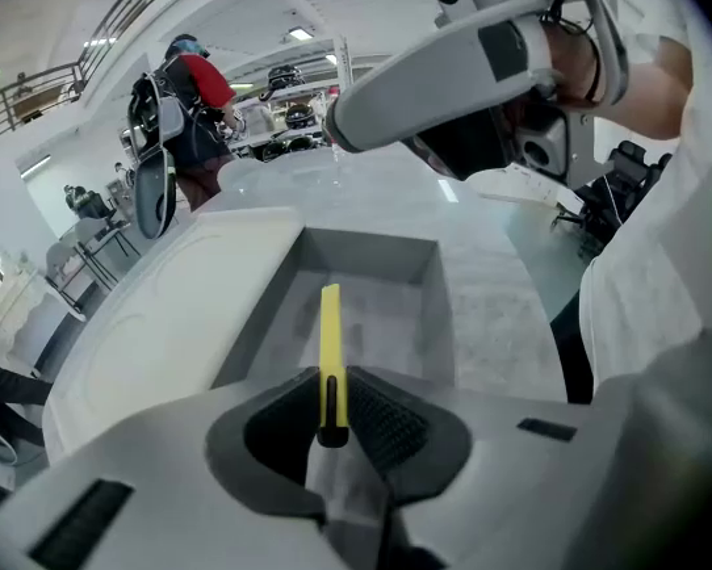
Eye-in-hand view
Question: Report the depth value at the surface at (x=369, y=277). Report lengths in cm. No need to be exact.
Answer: The camera is 21 centimeters from the surface at (x=369, y=277).

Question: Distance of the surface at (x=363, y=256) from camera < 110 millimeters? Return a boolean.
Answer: False

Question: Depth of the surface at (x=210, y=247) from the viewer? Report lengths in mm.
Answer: It's 156 millimeters away.

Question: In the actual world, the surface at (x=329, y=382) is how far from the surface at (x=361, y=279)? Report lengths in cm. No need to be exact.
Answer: It's about 13 centimeters.

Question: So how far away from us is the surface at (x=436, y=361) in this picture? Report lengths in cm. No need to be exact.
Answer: The camera is 13 centimeters from the surface at (x=436, y=361).

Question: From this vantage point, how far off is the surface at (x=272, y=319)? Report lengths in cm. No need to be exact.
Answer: Maybe 18 centimeters.

